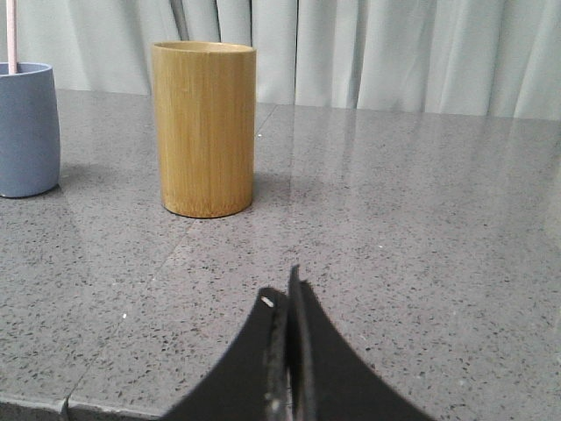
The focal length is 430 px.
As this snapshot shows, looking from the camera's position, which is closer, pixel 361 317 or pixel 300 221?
pixel 361 317

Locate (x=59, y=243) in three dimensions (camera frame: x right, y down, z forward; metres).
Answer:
(-0.157, 0.031, 0.313)

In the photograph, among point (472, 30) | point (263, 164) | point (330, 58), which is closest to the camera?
point (263, 164)

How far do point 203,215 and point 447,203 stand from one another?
8.70 inches

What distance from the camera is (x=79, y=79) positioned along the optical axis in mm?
807

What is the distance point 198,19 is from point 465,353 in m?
0.666

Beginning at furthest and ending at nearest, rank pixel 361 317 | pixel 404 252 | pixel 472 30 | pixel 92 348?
pixel 472 30 > pixel 404 252 > pixel 361 317 > pixel 92 348

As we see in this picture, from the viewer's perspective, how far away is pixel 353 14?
0.691 meters

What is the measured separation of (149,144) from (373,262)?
34.1 centimetres

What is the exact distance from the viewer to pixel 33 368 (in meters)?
0.208

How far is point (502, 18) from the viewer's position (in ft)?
2.171

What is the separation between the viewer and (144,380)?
0.667ft

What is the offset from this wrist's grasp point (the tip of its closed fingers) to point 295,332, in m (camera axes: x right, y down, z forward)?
(0.001, -0.004, -0.027)

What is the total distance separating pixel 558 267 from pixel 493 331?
10.1cm

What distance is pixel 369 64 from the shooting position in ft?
2.344

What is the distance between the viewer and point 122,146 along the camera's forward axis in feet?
1.710

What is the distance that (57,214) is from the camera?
0.355m

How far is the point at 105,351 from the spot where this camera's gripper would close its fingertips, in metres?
0.143

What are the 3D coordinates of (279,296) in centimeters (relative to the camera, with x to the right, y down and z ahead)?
(0.0, 2.3, 10.6)

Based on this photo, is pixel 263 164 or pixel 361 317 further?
pixel 263 164

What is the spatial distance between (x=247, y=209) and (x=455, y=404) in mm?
224

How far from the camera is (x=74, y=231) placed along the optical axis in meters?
0.330

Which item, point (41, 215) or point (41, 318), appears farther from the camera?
point (41, 215)

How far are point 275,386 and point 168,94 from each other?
284 mm

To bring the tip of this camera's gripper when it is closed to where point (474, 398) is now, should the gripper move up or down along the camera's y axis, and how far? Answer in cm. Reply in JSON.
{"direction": "down", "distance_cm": 5.8}

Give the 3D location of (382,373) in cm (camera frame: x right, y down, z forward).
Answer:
(5.1, 8.4, 21.1)

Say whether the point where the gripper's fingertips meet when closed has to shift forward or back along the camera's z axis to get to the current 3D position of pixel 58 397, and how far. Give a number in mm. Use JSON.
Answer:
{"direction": "forward", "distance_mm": 77}
